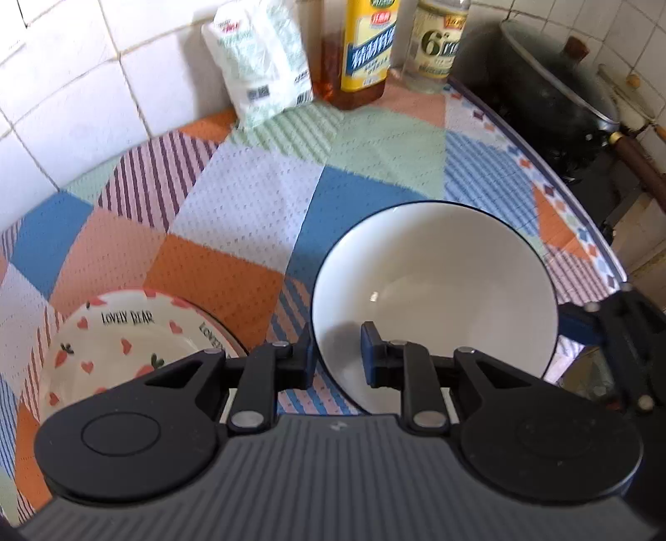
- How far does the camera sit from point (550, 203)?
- 315 millimeters
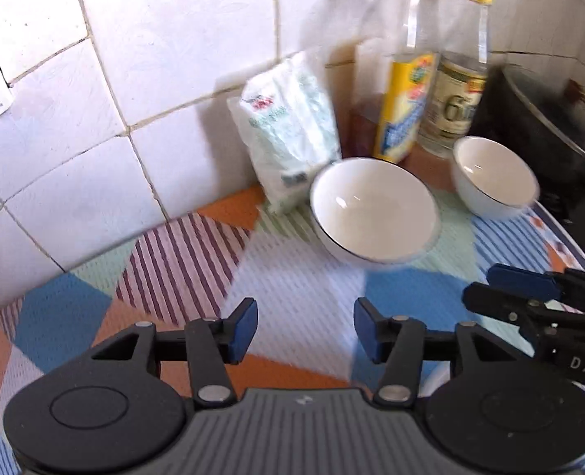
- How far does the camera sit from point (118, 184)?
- 266 millimeters
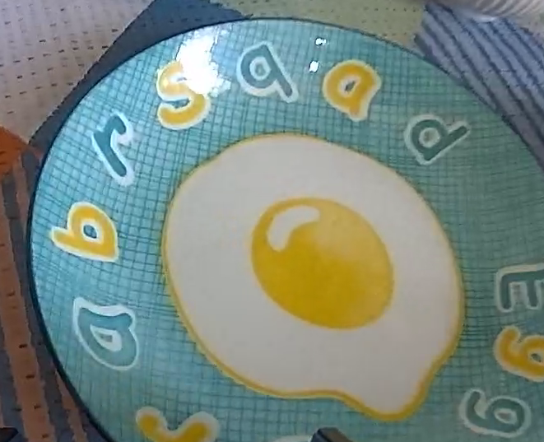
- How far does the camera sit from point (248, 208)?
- 226 millimeters
